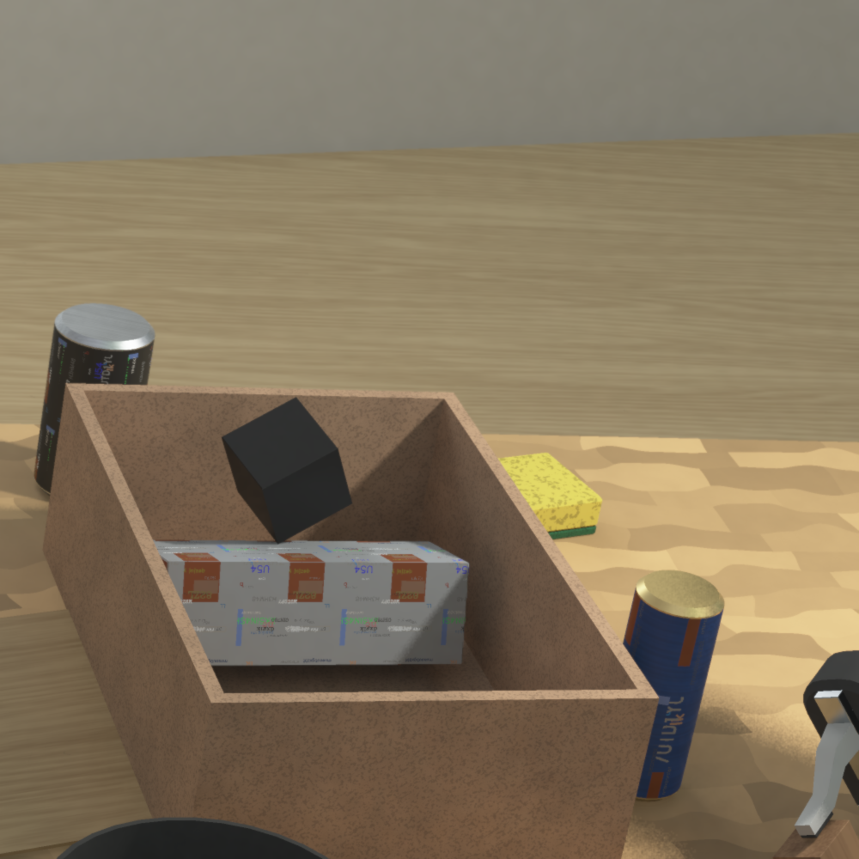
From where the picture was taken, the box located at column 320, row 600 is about 6.5 feet away.
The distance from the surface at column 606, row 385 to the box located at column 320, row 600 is 7.2 feet.
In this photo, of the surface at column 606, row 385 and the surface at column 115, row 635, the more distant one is the surface at column 606, row 385.
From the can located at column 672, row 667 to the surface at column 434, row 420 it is 1.0 feet.
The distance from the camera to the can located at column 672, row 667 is 6.3 feet.
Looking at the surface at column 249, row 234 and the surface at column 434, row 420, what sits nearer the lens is the surface at column 434, row 420.
